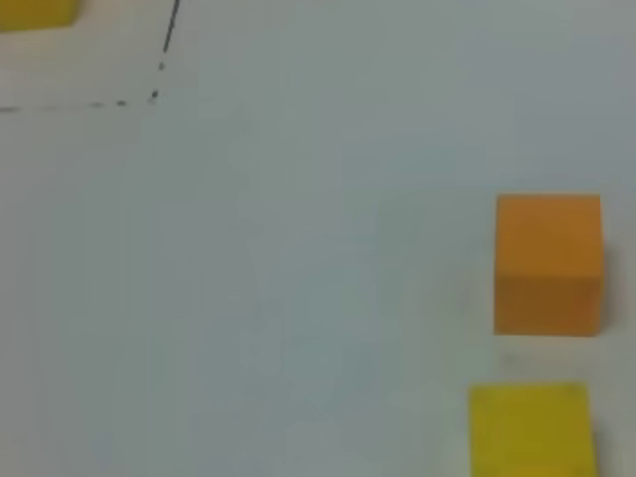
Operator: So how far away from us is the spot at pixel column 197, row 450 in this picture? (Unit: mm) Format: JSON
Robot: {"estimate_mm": 415}
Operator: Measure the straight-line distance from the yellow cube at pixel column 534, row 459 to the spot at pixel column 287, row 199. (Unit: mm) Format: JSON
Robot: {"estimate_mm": 187}
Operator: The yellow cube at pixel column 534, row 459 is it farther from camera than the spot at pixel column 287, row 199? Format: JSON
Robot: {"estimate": false}
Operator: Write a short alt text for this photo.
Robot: Colourful blocks sit near the edges of a pale surface with a few dark marks in one corner.
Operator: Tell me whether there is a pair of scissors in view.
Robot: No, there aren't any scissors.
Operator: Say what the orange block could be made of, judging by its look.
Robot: Possibly painted wood or plastic
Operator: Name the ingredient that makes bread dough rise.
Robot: Yeast
